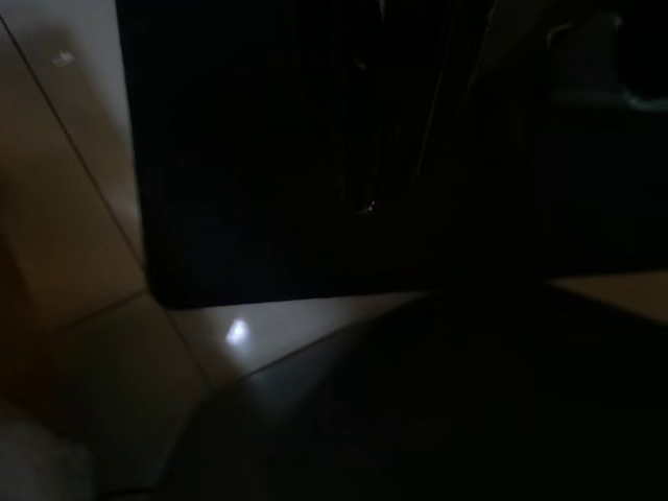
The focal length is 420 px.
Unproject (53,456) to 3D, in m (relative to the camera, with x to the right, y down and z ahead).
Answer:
(-0.225, 0.161, 0.326)

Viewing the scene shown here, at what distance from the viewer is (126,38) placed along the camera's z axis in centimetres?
50.0

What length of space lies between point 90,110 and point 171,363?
346mm

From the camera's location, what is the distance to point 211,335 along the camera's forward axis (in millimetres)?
571

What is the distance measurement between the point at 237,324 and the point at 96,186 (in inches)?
10.05

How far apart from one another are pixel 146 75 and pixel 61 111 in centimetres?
11.6

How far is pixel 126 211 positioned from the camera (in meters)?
0.54

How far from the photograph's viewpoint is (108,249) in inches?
21.36

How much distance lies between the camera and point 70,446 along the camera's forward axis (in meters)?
0.35

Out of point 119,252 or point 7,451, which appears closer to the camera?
point 7,451

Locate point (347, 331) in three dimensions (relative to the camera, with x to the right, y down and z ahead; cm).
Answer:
(1.5, 10.8, 58.8)

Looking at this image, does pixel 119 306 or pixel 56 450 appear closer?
pixel 56 450

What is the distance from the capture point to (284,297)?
57.0 centimetres

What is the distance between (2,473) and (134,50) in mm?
457

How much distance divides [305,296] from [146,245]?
22.1cm

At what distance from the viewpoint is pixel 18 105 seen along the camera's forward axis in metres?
0.51

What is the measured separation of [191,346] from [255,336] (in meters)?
0.09

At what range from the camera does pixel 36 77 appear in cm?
50.1

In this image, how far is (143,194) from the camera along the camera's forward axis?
0.53m

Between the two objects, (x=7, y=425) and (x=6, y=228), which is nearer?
(x=7, y=425)

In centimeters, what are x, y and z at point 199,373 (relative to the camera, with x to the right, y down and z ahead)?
(-19.1, 16.5, 57.8)
